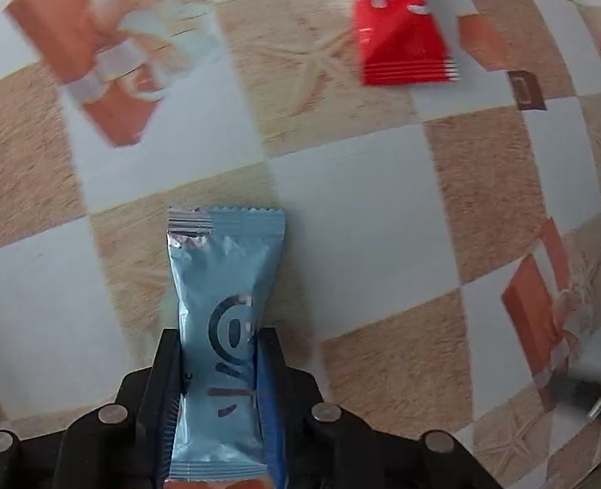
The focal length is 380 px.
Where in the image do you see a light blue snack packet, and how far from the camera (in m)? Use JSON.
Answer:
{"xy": [222, 319], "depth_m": 0.107}

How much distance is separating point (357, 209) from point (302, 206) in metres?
0.020

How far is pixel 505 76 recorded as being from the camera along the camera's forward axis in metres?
0.151

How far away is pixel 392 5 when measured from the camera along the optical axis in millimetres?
119

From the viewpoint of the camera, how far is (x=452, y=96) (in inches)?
5.63

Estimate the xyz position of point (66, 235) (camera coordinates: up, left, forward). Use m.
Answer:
(0.003, 0.078, 0.110)

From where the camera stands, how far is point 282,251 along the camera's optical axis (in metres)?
0.128

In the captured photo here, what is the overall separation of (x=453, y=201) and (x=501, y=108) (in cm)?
5.5

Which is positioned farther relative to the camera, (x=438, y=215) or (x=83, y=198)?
(x=438, y=215)

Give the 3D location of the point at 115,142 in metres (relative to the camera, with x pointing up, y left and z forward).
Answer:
(0.035, 0.061, 0.114)

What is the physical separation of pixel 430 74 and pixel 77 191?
0.137 m

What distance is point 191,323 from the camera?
0.105m

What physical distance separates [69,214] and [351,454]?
0.366ft

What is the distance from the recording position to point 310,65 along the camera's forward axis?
0.129m

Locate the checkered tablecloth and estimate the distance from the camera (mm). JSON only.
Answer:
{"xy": [349, 220], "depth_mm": 133}

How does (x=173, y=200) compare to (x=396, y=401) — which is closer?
(x=173, y=200)

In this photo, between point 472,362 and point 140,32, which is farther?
point 472,362

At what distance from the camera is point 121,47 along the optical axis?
0.113 m

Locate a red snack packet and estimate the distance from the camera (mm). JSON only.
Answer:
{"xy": [396, 4], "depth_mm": 118}

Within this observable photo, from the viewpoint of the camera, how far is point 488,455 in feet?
0.511
